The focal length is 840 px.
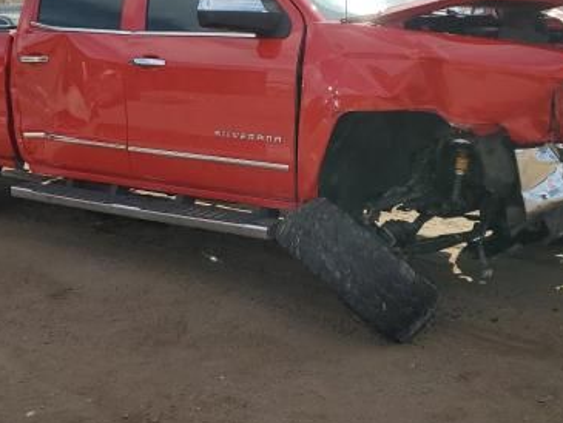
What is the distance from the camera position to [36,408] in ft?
11.7

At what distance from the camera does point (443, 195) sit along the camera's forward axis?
4.27 m

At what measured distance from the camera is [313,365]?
389 centimetres

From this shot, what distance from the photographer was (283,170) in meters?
4.32

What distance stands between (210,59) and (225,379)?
1693mm

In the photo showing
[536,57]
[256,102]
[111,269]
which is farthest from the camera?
[111,269]

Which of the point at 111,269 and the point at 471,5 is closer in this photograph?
the point at 471,5

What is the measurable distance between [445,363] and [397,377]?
27 centimetres

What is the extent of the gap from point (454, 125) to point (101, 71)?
7.35 ft

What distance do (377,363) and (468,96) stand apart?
4.19 ft

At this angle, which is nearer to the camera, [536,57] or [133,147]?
[536,57]

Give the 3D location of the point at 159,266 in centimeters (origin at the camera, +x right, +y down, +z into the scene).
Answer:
(-76, 34, 536)

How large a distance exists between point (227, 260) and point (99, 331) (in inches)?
50.0

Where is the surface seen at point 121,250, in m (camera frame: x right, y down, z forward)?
(-1.07, 0.26, 5.71)

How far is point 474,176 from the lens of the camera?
159 inches

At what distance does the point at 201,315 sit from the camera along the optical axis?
4.53 meters

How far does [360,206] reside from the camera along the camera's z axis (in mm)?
4447

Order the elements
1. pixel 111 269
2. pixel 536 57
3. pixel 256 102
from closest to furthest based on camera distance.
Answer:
pixel 536 57
pixel 256 102
pixel 111 269

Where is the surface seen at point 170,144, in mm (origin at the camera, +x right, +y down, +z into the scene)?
(-626, -380, 4758)

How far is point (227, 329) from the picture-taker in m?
4.34

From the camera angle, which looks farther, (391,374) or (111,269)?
(111,269)

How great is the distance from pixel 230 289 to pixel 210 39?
144 centimetres

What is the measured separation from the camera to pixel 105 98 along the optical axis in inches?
197
